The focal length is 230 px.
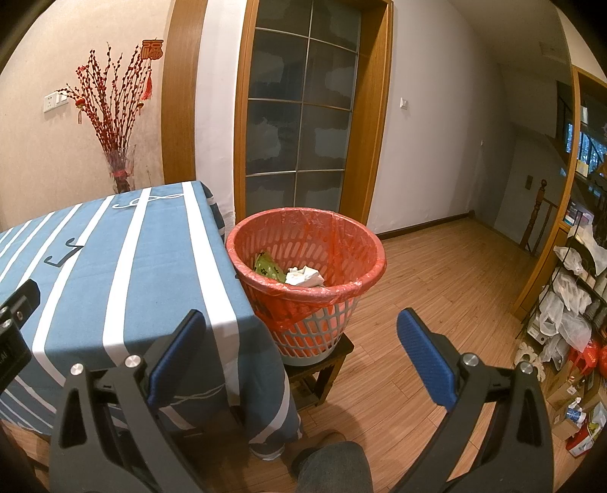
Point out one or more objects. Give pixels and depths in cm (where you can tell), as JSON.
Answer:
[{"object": "glass door", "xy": [300, 129]}, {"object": "red bag liner", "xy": [304, 228], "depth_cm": 54.2}, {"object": "cluttered shelf", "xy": [573, 303]}, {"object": "green wrapper", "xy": [269, 267], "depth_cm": 50.0}, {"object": "floor", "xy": [436, 288], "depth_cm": 150.4}]

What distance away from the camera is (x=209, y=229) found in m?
0.40

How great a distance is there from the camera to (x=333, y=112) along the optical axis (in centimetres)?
152.3

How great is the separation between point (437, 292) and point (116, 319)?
1756 millimetres

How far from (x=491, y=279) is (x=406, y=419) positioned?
1675 millimetres

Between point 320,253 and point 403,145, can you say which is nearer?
point 320,253

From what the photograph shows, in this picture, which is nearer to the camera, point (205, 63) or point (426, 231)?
point (205, 63)

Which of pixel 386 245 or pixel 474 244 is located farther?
pixel 474 244

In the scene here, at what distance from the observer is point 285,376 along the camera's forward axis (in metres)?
0.31

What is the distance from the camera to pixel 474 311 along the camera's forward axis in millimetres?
1286

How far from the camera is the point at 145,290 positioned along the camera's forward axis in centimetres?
24.5

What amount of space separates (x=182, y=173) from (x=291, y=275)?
0.83 meters

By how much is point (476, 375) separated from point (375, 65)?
185.1 cm

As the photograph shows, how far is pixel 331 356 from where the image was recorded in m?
0.51

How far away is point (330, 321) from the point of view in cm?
36.0

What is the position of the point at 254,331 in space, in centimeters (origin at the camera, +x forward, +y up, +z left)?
(24.8, -9.5, 5.4)

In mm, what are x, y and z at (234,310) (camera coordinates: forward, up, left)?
(244, -69, 75)

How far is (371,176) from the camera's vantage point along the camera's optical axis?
1610 mm
